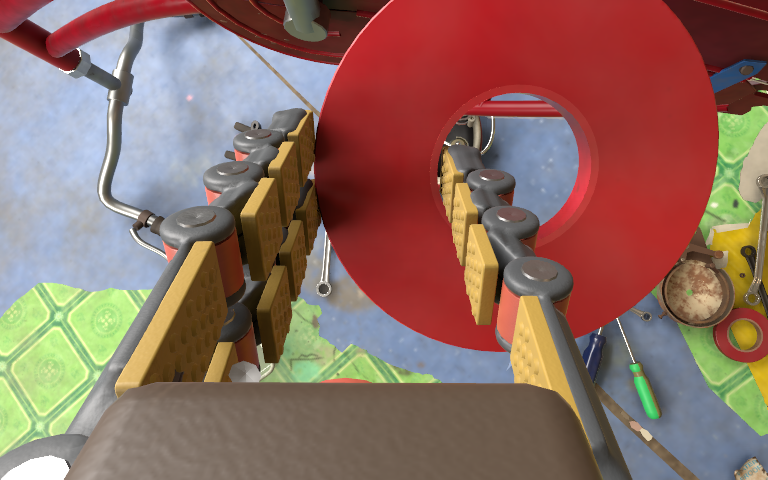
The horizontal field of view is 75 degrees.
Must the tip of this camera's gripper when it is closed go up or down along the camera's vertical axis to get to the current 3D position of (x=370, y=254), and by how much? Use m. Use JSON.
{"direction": "down", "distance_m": 0.021}

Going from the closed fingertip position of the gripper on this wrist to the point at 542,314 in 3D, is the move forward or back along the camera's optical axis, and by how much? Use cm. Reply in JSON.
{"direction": "back", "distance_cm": 6.9}

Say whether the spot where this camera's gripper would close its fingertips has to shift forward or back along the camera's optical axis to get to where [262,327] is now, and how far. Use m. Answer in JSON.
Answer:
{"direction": "back", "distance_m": 0.044}

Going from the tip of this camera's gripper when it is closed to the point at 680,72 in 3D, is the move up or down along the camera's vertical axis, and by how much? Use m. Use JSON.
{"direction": "up", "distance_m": 0.040}

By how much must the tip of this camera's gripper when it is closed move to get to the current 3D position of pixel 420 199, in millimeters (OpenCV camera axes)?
(15, 1, 14)

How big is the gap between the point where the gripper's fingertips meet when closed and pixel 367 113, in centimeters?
2.9

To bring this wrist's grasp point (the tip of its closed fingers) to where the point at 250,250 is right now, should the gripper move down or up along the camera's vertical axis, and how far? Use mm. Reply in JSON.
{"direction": "down", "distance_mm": 18}

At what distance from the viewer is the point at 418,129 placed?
17.5 centimetres

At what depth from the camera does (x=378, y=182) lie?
0.181 m

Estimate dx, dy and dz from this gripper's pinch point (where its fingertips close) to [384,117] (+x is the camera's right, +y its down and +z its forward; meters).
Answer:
(0.002, -0.027, 0.006)

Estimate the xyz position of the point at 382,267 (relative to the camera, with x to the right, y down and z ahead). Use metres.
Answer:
(-0.001, 0.010, 0.189)

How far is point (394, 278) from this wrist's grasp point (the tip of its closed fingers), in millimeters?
38

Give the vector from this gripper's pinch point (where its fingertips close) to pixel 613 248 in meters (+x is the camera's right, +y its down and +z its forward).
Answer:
(0.086, 0.019, 0.017)

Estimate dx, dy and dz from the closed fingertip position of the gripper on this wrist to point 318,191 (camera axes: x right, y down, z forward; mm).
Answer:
(-22, -2, 14)

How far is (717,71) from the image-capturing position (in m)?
0.352

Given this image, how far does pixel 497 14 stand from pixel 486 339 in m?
0.117

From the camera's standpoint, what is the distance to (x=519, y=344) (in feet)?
0.339

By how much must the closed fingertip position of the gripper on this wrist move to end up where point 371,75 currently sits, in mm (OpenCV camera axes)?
(-2, -40, 3)

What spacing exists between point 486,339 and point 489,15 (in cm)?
11.7

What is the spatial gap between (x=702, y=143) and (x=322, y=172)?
0.133 m
